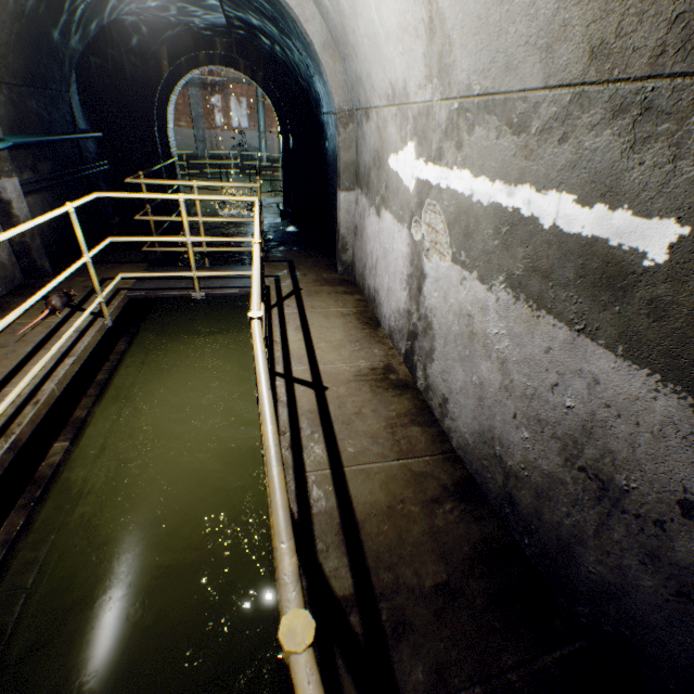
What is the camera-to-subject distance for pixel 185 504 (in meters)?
3.21

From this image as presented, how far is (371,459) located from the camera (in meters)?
2.55

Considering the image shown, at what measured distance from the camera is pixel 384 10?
2602 mm

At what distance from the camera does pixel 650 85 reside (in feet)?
3.66

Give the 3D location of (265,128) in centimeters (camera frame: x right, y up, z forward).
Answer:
(-527, 1406, 2233)

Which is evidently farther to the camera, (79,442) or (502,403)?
(79,442)

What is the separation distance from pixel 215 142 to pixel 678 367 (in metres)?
26.8

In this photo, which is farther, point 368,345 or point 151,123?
point 151,123

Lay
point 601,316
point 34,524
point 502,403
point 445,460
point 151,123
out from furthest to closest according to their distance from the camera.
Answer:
point 151,123 → point 34,524 → point 445,460 → point 502,403 → point 601,316

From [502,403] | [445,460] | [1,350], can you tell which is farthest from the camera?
[1,350]

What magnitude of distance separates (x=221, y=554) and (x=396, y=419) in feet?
5.98

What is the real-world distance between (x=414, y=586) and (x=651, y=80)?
234 cm

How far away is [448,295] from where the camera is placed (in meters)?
2.62

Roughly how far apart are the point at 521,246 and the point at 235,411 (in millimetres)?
3609

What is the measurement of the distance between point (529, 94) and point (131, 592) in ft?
13.1

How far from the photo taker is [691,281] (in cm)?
112

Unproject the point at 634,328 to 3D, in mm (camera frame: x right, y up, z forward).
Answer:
(1091, 72, 1315)

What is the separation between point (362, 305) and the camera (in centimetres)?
477

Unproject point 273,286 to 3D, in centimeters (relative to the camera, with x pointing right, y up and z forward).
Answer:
(-108, 89, 511)

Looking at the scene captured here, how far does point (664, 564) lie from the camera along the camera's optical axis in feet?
4.33

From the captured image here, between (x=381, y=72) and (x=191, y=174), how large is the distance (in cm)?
2065

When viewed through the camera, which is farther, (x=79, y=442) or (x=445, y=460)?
(x=79, y=442)

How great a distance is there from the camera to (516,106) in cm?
167
